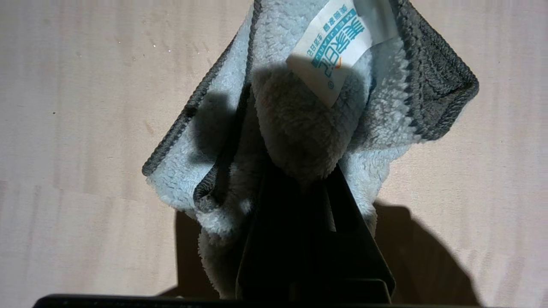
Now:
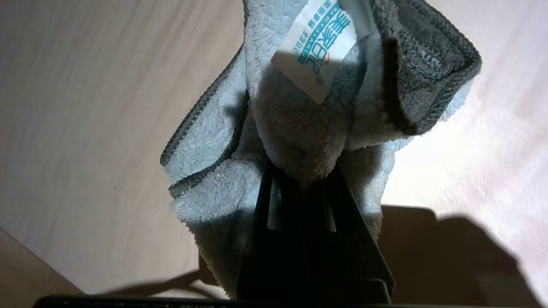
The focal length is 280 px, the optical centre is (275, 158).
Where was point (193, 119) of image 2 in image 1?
moved
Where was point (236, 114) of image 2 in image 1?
moved
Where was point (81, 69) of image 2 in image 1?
out of view
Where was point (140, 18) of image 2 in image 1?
out of view
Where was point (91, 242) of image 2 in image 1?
out of view
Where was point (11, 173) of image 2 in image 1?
out of view
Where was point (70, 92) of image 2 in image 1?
out of view
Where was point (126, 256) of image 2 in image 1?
out of view
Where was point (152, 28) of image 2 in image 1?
out of view
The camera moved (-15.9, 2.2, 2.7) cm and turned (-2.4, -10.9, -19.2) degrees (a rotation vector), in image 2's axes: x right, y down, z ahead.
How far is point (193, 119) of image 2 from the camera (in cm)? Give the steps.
Same point in image 1: it moved, so can't triangulate
Depth by eye: about 11.6 cm
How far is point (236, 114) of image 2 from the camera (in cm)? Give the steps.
Same point in image 1: it moved, so can't triangulate
Depth by eye: about 11.7 cm
